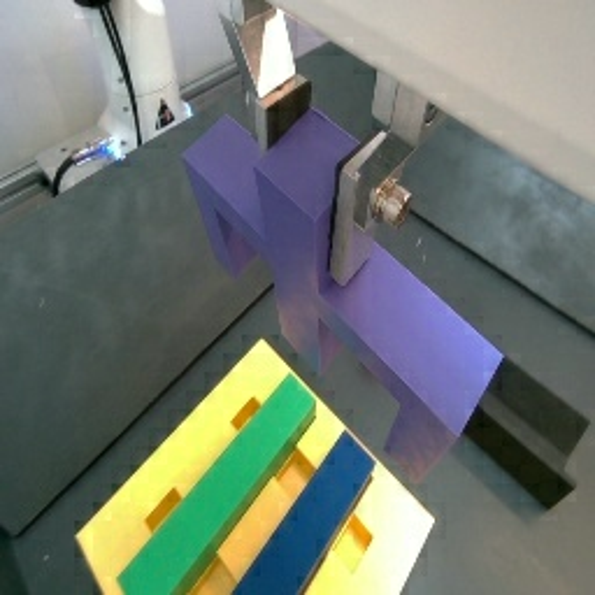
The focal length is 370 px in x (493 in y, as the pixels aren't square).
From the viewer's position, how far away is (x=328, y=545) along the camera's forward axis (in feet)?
1.003

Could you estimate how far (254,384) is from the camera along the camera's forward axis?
0.403 metres

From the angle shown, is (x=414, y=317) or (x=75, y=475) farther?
(x=75, y=475)

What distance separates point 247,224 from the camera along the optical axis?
173 millimetres

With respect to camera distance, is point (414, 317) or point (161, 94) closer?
point (414, 317)

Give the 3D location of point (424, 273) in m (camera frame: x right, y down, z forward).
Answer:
(0.211, -0.032, 0.572)

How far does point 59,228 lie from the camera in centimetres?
39.4

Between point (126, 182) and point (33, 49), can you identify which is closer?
point (126, 182)

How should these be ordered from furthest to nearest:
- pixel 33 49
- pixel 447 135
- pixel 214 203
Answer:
pixel 33 49 → pixel 447 135 → pixel 214 203

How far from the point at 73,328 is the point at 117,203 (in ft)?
0.388

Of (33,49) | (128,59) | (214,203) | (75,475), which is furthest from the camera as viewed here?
(33,49)

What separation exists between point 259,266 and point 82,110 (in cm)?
60.9

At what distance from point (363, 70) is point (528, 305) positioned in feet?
1.329

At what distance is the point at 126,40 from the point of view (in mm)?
500

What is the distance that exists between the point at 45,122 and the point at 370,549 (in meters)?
0.896

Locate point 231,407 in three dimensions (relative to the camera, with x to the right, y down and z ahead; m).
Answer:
(-0.063, 0.086, 0.389)

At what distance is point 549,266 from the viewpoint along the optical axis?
1.764 feet

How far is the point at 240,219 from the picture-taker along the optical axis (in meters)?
0.175

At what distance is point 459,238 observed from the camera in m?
0.601

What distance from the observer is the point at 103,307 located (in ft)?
1.359

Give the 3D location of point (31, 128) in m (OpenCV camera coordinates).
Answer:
(-0.558, -0.276, 0.776)

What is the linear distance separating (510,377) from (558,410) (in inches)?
2.15

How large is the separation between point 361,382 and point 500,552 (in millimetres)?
196
